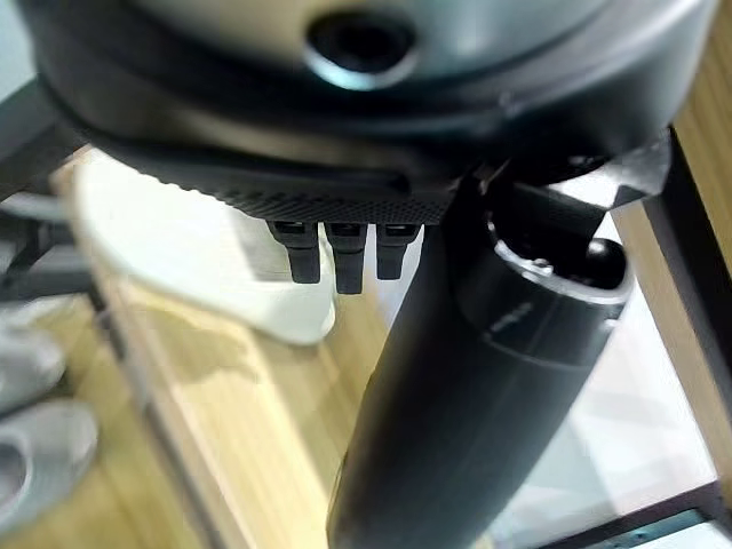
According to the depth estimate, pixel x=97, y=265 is 7 inches from the camera.
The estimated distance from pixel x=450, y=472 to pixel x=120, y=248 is 7 inches.
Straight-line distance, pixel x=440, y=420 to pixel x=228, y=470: 7 inches.
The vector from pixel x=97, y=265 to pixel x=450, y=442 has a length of 8 inches.
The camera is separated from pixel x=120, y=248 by 7 inches.
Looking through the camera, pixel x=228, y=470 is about 8 inches away.
